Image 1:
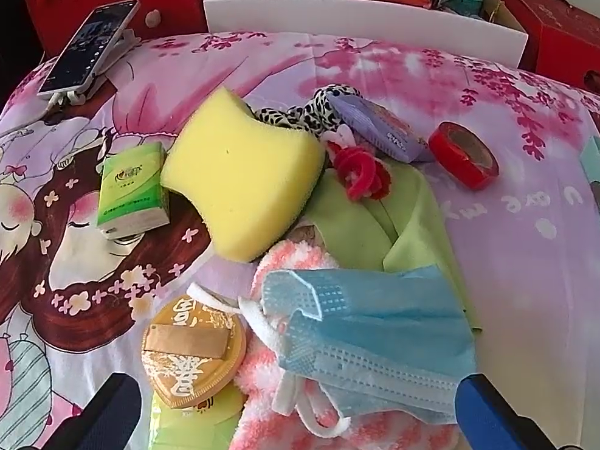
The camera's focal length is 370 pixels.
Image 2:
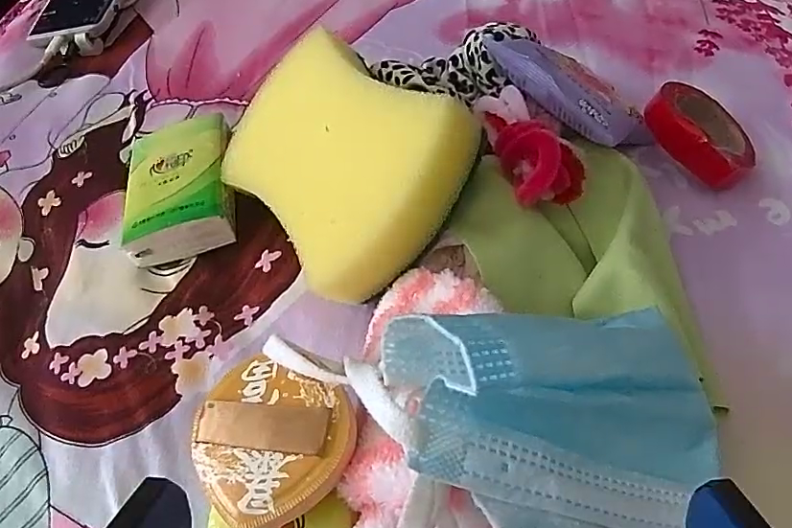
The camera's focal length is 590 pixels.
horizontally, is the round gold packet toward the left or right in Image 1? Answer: left
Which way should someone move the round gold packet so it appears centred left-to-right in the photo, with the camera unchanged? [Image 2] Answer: right
